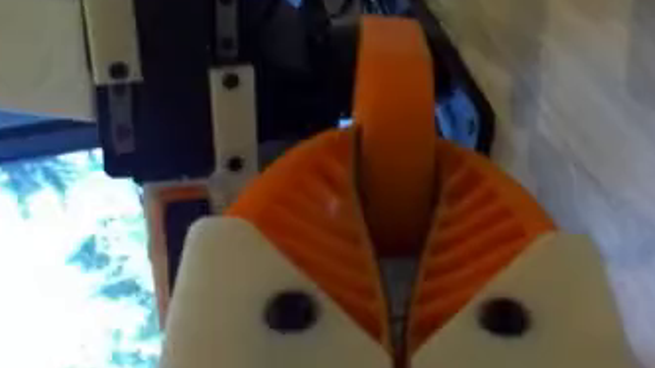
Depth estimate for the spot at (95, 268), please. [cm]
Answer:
310.3 cm, roughly.
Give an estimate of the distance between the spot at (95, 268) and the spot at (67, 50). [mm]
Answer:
Close to 2942 mm.
